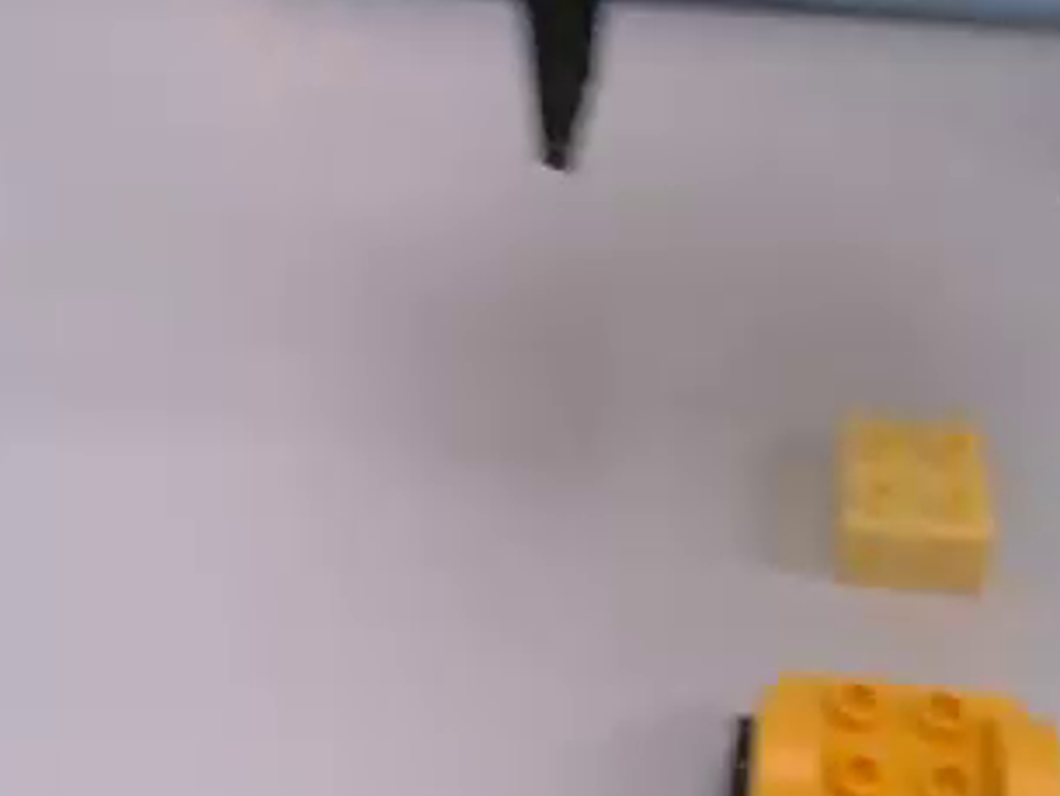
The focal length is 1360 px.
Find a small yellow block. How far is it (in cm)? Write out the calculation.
Pixel: (915, 477)
Edges: (839, 501), (991, 508)
Size in pixels = sqrt((991 - 839)^2 + (508 - 501)^2) = 152 px
Physical size: about 3.3 cm
Depth = focal length * physical size / size in pixels = 1360 * 3.3 / 152 = 29.5 cm
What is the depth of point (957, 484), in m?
0.306
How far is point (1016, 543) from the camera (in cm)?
31.8
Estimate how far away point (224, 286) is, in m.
0.387
